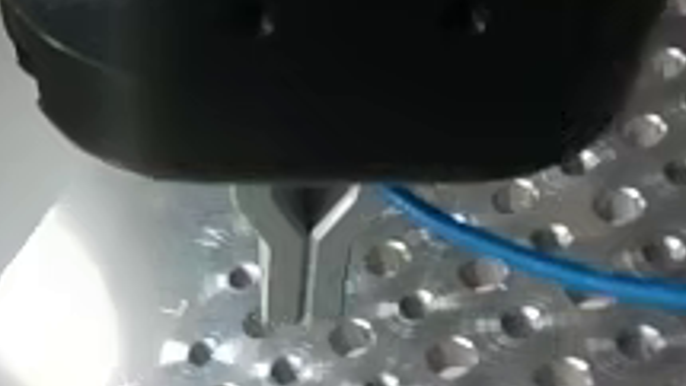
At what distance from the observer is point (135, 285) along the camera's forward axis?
0.216 metres

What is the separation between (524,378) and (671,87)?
7.5 cm

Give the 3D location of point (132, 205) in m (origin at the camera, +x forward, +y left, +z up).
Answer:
(0.234, 0.052, -0.003)

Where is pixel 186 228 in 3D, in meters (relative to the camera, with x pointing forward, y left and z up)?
(0.224, 0.036, -0.008)

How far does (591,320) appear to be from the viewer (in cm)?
18.1

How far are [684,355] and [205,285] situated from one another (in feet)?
0.315

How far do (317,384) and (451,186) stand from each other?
0.054 metres

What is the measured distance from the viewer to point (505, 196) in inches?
8.12

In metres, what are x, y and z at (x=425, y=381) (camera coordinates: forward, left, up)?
(0.181, -0.015, -0.035)

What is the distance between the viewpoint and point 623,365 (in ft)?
0.568

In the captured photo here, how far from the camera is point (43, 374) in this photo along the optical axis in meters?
0.205

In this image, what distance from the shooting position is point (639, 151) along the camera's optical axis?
0.205 meters

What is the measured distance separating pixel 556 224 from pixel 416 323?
0.034 meters

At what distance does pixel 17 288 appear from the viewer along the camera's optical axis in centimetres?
22.6

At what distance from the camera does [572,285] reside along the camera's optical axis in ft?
0.605

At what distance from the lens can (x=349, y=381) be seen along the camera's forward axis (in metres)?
0.185

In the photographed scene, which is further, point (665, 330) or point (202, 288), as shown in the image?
point (202, 288)

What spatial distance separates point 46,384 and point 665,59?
0.494ft

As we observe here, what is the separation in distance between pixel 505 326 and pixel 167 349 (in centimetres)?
7.0
